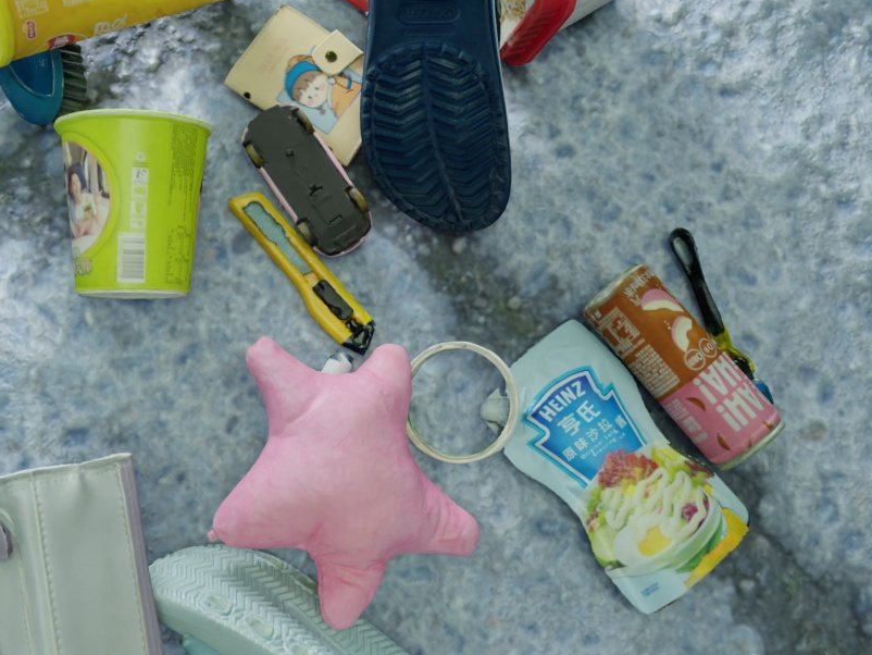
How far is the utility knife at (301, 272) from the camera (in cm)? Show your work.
Edge pixels: (235, 196), (368, 348)
True size parallel to the image plane ≈ 15.0 cm
Apparent size = sqrt((368 - 235)^2 + (348 - 196)^2) = 202 px
Focal length ≈ 1000 px
Depth = focal length * true size / apparent size = 1000 * 15.0 / 202 = 74.3 cm
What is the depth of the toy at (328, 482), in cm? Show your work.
Edge pixels: (344, 373), (344, 628)
True size parallel to the image plane ≈ 17.0 cm
Apparent size = 628 - 373 = 255 px
Depth = focal length * true size / apparent size = 1000 * 17.0 / 255 = 66.7 cm
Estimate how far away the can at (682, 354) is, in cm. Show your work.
Edge pixels: (609, 283), (756, 451)
True size parallel to the image plane ≈ 15.7 cm
Apparent size = sqrt((756 - 609)^2 + (451 - 283)^2) = 223 px
Depth = focal length * true size / apparent size = 1000 * 15.7 / 223 = 70.4 cm
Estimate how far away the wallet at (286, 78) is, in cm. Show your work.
Edge pixels: (236, 62), (361, 145)
True size parallel to the image plane ≈ 11.6 cm
Apparent size = sqrt((361 - 236)^2 + (145 - 62)^2) = 150 px
Depth = focal length * true size / apparent size = 1000 * 11.6 / 150 = 77.3 cm
